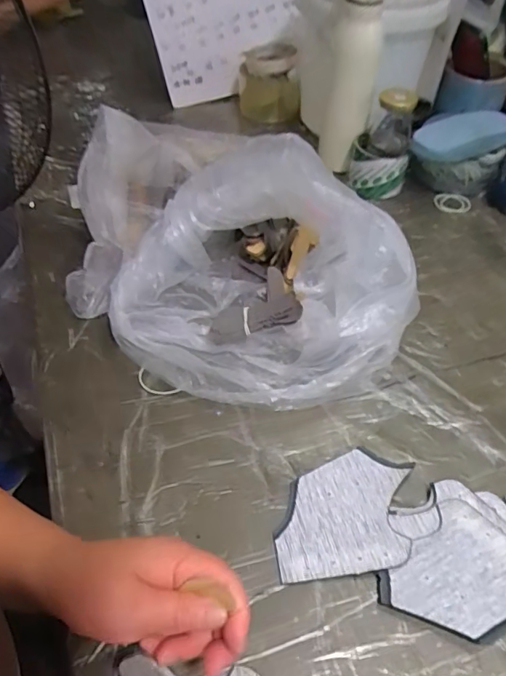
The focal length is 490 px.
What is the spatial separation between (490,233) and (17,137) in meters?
0.715

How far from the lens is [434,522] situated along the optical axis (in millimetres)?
397

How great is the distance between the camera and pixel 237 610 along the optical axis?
0.900 feet

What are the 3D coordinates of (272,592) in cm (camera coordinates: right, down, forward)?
(1.5, 20.0, 36.5)

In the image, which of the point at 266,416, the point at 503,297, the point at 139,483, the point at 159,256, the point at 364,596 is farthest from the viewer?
the point at 503,297

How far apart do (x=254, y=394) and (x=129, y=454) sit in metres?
0.127

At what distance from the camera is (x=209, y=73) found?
0.879 m

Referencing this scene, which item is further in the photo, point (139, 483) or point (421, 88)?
point (421, 88)

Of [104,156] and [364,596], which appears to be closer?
[364,596]

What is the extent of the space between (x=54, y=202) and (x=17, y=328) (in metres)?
0.192

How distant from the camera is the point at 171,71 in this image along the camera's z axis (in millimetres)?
863

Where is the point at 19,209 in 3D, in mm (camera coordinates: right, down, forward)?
(-306, -165, 674)

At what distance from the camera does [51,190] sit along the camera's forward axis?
0.722 m

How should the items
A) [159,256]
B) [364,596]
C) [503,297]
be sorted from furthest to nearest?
[503,297]
[159,256]
[364,596]

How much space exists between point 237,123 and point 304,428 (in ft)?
2.002

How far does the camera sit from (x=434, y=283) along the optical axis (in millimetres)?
613

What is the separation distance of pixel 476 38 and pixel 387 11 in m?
0.156

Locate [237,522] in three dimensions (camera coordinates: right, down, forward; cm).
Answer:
(-1.3, 15.7, 40.2)

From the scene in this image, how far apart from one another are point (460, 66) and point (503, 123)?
15.0cm

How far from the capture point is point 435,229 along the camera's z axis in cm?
68.5

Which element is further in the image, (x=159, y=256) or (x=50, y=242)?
(x=50, y=242)

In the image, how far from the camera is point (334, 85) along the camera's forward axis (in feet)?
2.396

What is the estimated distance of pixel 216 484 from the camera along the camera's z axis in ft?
1.394
